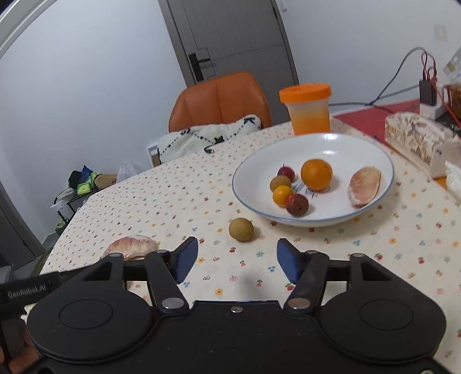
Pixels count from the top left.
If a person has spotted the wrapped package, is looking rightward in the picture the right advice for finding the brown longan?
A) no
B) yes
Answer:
A)
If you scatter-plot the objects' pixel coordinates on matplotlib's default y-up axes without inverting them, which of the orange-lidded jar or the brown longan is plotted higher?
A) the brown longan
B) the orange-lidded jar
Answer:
A)
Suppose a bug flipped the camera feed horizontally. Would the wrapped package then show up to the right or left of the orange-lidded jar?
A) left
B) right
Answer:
A)
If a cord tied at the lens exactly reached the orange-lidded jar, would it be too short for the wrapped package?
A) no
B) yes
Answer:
A)
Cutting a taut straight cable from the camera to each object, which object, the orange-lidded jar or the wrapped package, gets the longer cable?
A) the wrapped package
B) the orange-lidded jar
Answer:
B)
